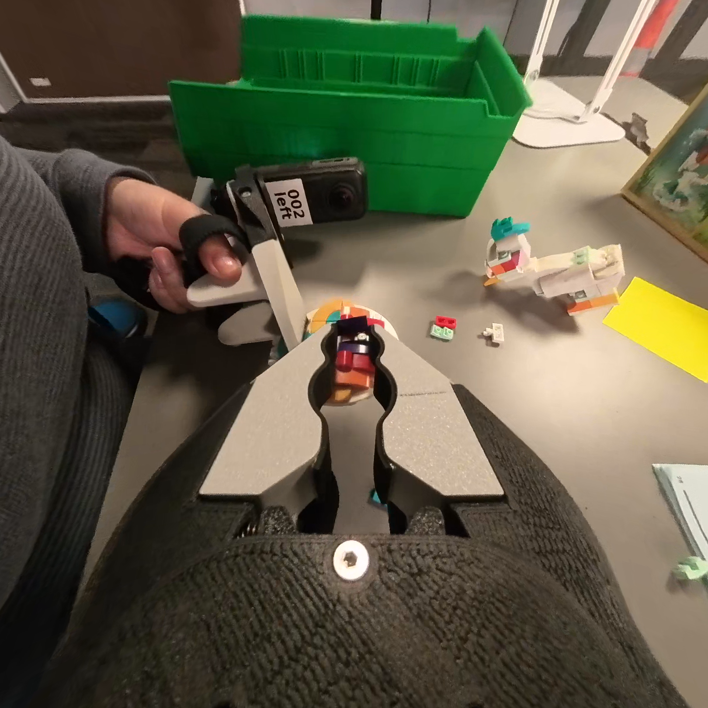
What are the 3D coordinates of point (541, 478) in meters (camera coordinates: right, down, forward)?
(0.042, 0.028, 0.067)

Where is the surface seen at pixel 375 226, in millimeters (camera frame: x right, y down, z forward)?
(22, -130, 305)

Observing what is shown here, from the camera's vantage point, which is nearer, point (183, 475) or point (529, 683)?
point (529, 683)

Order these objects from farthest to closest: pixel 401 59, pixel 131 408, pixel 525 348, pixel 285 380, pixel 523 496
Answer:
pixel 401 59 > pixel 525 348 > pixel 131 408 > pixel 285 380 > pixel 523 496

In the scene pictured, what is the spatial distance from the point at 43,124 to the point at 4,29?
47.1 centimetres

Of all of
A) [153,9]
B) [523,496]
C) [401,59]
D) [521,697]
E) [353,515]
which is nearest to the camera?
[521,697]

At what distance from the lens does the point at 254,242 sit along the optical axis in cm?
16.0

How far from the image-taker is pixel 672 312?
9.92 inches

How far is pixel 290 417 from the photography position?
8.3cm

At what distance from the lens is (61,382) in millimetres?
147

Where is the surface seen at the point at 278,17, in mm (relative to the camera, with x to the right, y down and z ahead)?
(-84, -378, 334)

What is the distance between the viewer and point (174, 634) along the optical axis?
0.042 m

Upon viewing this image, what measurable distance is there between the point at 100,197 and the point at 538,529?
271mm

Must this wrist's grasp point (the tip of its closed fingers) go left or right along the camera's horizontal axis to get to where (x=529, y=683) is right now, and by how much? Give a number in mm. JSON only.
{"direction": "right", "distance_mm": 23}

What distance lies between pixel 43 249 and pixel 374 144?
9.46 inches

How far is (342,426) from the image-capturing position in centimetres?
19.5

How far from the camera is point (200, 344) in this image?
0.226 metres

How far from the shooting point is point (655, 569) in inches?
6.21

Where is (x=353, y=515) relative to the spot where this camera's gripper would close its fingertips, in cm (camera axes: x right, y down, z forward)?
(0.0, 10.5, 1.5)

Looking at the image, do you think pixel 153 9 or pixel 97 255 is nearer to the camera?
pixel 97 255

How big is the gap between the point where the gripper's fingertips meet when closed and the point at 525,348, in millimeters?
155

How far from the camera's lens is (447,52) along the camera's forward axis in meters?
0.346

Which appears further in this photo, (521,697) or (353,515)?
(353,515)

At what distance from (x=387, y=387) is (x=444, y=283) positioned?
0.195m

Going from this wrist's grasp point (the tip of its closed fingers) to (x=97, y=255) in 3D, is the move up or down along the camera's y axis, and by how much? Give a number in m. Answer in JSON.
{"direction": "up", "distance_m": 0.055}

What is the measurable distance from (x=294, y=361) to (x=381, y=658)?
8.1 centimetres
